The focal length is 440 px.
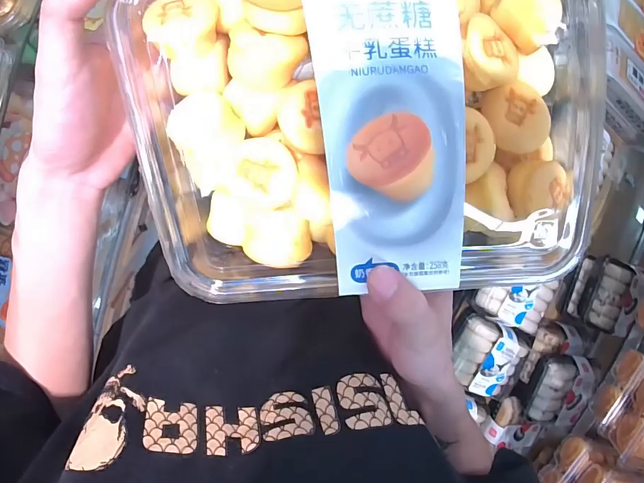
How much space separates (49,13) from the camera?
0.126 metres

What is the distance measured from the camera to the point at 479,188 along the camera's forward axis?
19.8 cm

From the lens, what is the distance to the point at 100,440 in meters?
0.172

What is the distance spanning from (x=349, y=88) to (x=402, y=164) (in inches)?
1.53

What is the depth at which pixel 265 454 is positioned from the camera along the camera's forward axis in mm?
197

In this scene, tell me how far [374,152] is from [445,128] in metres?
0.032

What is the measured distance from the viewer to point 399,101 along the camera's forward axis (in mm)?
172

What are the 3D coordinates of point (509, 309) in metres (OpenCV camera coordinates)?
(0.374, 0.120, 0.806)

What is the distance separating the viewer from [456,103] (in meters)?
0.171

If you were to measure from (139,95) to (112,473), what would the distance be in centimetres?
17.2

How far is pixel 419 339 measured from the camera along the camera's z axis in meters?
0.213

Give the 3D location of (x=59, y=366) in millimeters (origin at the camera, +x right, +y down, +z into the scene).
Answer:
(-172, 78, 243)

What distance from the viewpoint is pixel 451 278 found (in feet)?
0.681

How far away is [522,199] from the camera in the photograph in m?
0.197

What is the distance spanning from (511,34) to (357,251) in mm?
126

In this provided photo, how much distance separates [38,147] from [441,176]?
0.593 ft

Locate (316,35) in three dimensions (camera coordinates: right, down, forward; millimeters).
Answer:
(1, -81, 159)
